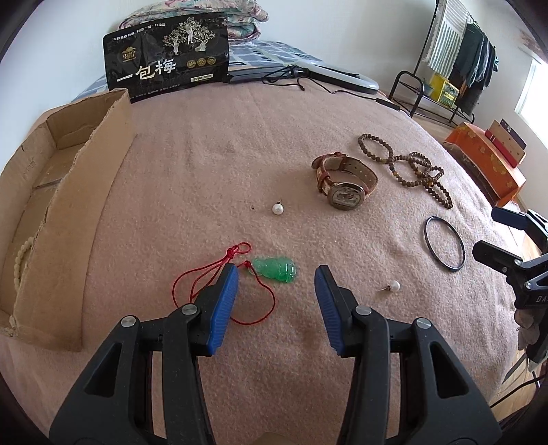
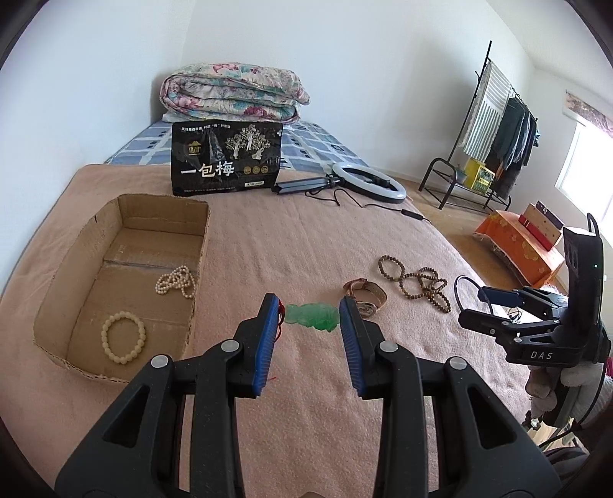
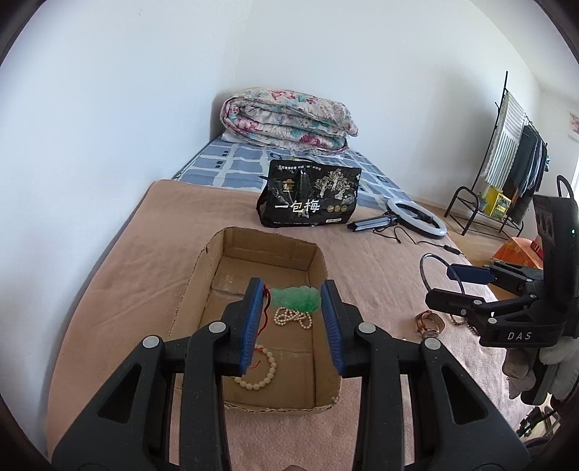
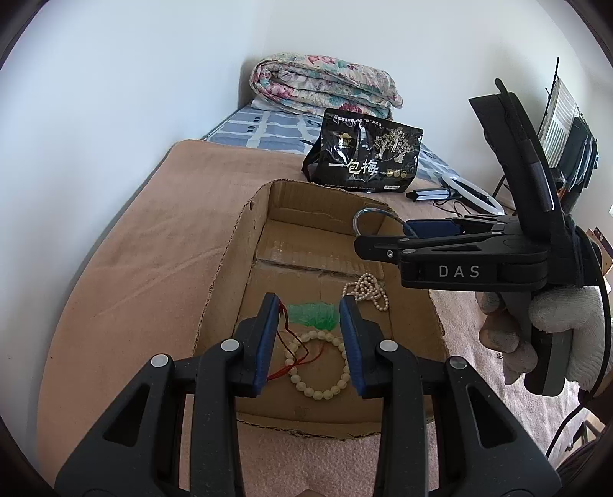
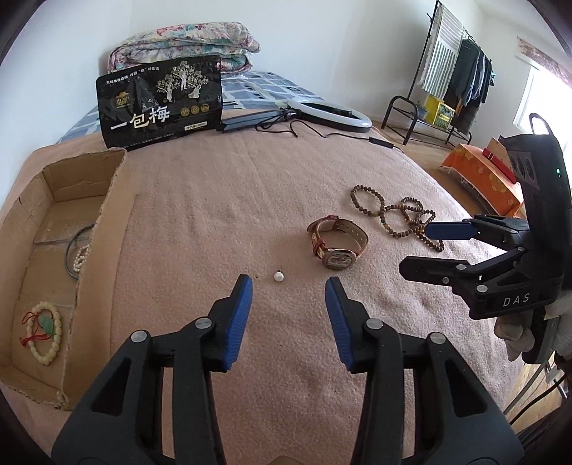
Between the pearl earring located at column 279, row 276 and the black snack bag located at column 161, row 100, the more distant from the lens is the black snack bag.
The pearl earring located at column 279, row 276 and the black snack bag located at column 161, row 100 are 35.7 centimeters apart.
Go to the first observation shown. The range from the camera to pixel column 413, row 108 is 135.0 centimeters.
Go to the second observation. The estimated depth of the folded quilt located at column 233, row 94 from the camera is 93.8 centimeters.
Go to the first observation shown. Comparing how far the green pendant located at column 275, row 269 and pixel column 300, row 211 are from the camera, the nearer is the green pendant located at column 275, row 269.
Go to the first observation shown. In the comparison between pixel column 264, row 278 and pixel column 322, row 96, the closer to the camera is pixel column 264, row 278.
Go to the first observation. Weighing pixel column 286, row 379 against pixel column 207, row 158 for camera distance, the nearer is pixel column 286, row 379.
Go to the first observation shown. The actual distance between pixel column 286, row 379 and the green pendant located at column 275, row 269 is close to 7.2 centimeters.
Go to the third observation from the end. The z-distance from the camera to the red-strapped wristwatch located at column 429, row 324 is 33.2 centimeters.
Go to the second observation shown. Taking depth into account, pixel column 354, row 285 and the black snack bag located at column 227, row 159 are 34.5 centimeters apart.
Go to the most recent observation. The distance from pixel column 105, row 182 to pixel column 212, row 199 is 15.3 centimeters.
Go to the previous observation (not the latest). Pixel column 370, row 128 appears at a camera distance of 38.7 centimeters.
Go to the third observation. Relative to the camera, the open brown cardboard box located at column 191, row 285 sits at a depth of 24.9 centimeters.
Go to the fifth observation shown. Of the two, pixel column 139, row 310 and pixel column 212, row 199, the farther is pixel column 212, row 199.
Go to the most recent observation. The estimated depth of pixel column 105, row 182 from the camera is 20.7 centimeters.
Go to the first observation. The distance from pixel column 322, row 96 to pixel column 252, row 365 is 42.7 centimeters.
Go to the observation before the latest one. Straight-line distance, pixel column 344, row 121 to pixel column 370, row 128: 5.8 centimeters.
